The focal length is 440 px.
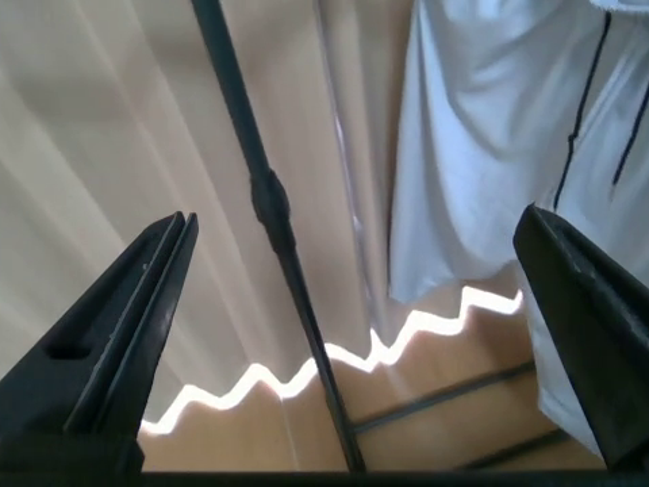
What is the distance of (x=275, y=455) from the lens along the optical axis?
3.301 ft

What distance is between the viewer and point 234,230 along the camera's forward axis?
71.6 cm

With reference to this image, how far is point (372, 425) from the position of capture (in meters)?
1.022

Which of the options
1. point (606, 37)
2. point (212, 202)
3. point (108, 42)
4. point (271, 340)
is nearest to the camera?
point (606, 37)

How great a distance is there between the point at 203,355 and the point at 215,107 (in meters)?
0.565

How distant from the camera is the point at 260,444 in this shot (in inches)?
40.51

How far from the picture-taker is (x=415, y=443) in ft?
3.224

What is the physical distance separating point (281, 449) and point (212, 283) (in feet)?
1.578

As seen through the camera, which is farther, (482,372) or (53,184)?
(482,372)

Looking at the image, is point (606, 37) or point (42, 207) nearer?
point (606, 37)

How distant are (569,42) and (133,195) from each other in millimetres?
547

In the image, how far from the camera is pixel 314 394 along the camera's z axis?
1.087 m

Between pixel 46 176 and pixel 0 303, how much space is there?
0.277m

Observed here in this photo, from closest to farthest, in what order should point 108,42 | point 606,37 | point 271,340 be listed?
1. point 606,37
2. point 108,42
3. point 271,340

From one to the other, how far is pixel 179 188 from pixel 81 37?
22.1 cm

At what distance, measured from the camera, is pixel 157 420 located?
3.629 ft

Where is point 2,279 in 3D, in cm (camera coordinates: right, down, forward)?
(-50.0, 5.5, 66.5)

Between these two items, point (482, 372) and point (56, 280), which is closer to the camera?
point (56, 280)

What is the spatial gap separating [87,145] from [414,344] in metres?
0.877

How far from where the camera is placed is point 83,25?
17.92 inches

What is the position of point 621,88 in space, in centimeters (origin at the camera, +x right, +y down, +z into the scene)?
(22.5, -11.8, 33.2)

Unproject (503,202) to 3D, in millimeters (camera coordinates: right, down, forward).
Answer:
(212, -49, 524)

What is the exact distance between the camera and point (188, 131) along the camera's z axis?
0.579m
